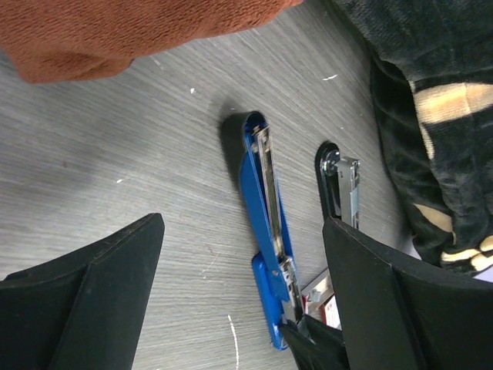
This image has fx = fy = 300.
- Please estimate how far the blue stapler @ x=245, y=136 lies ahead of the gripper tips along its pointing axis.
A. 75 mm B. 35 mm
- A
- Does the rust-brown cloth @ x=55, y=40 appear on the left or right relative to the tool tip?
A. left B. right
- A
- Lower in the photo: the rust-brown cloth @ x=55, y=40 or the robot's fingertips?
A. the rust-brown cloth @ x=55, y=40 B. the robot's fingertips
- B
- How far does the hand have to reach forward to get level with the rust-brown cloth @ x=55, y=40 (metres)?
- 0.018 m
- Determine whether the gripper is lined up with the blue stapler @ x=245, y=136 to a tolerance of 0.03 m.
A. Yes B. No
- A
